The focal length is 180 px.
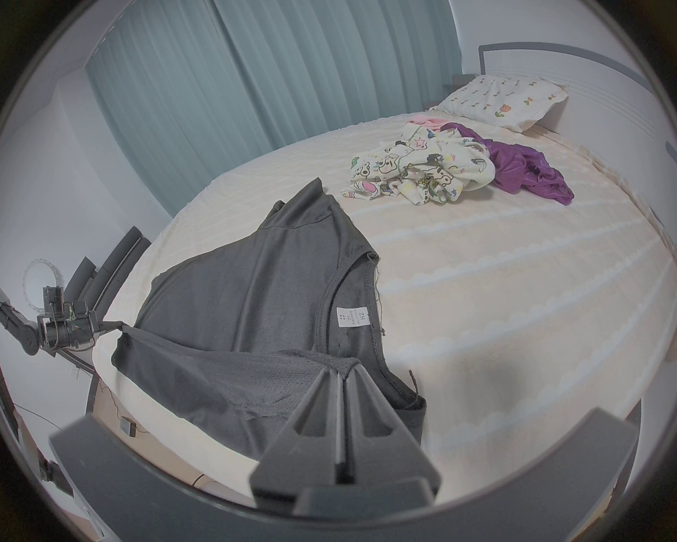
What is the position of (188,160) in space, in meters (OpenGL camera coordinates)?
(-1.486, 1.106, -1.316)

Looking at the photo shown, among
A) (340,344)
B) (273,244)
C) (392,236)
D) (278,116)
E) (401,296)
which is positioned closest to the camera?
(340,344)

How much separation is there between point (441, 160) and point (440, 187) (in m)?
0.042

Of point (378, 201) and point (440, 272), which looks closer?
point (440, 272)

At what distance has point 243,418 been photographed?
0.478 ft

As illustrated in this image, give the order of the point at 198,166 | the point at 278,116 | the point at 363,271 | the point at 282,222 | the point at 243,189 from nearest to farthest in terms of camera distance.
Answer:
the point at 363,271 < the point at 282,222 < the point at 243,189 < the point at 278,116 < the point at 198,166

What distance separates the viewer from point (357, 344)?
165 mm

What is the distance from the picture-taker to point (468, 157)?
8.26 inches

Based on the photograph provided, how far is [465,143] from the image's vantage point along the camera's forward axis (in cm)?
22.3

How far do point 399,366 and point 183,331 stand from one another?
322 mm

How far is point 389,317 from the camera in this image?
181 mm

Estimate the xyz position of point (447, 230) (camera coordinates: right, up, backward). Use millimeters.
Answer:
(152, 56, -227)

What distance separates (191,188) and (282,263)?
2193mm

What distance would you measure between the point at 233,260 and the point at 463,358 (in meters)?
0.369

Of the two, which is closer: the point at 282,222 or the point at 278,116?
the point at 282,222

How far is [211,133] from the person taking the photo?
1158mm

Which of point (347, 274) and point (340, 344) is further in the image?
point (347, 274)

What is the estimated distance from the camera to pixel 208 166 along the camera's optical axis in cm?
140.3

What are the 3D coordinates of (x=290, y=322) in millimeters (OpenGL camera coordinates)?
(-56, -59, -205)

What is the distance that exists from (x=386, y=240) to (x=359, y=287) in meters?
0.084

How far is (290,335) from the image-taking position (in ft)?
0.633

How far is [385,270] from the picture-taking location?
0.217 m

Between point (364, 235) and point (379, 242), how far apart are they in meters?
0.028
